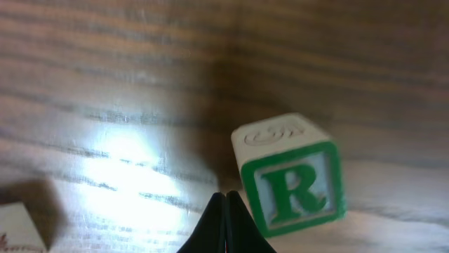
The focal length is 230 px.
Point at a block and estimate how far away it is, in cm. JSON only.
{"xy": [285, 151], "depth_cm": 7.1}
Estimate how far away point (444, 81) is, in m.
0.093
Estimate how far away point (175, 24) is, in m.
0.083
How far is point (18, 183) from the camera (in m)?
0.099
